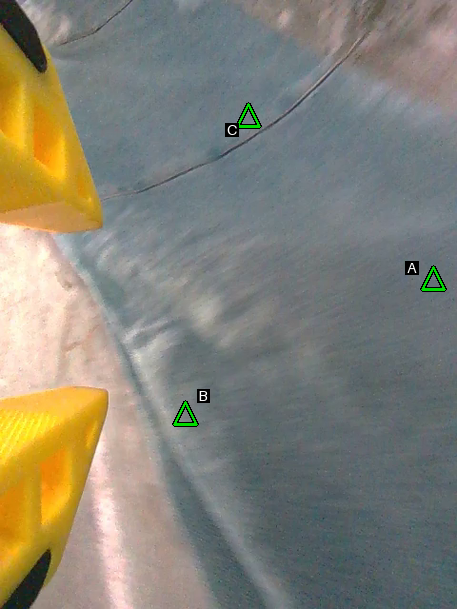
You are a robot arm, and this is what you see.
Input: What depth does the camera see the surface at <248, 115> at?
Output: 27.8cm
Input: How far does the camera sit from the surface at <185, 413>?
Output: 16.7cm
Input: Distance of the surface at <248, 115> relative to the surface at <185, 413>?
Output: 22.4cm
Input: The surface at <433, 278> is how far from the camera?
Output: 16.9cm
